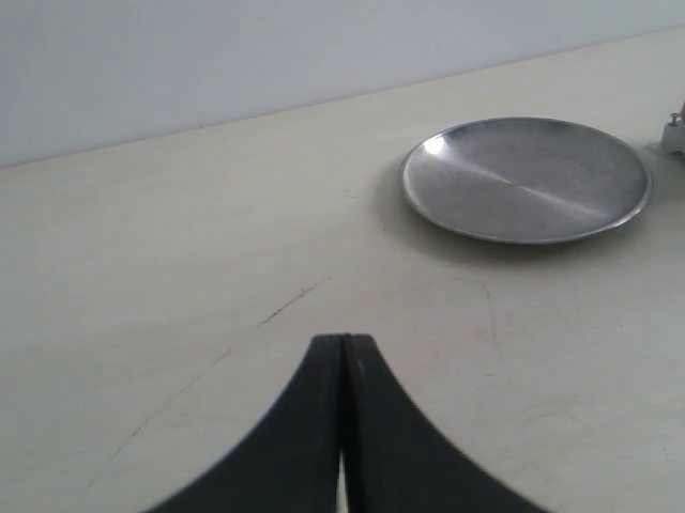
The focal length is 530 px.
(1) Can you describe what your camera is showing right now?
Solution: A round, shallow dish sits on a pale, scuffed surface with a plain wall behind it, and a dark pointed shape pokes up from the bottom edge of the view.
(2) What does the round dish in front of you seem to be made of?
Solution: Shiny metal
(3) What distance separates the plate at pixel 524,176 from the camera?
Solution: 0.469 meters
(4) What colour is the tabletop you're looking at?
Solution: The tabletop is a pale beige.
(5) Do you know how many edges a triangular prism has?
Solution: A triangular prism has nine edges.
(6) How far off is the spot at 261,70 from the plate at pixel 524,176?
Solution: 0.337 meters
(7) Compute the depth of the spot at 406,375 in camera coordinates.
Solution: 0.319 meters
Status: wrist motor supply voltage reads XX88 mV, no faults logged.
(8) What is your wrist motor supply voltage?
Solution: My wrist motor supply voltage is XX88 mV.
